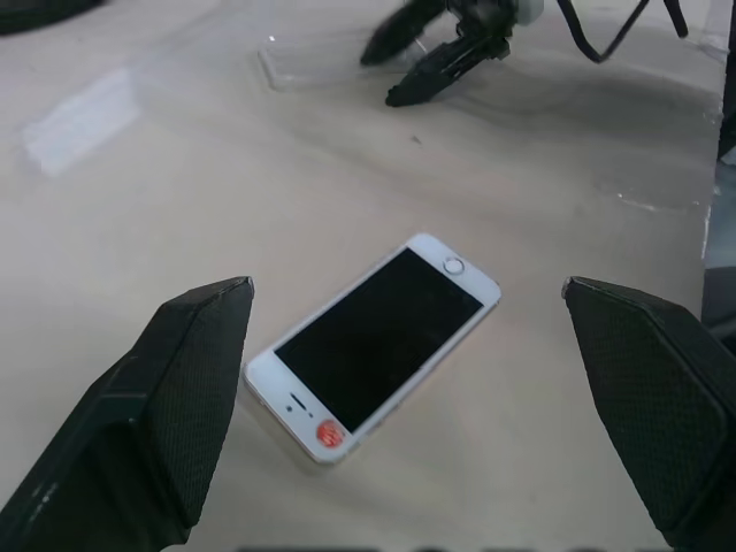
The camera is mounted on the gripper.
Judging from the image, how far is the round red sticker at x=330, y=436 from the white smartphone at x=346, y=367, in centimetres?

roughly 2.9 cm

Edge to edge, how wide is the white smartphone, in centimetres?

Somewhere near 5.2 cm.

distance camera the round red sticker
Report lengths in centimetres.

17.0 cm, roughly.

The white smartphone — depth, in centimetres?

That's 18.8 cm.

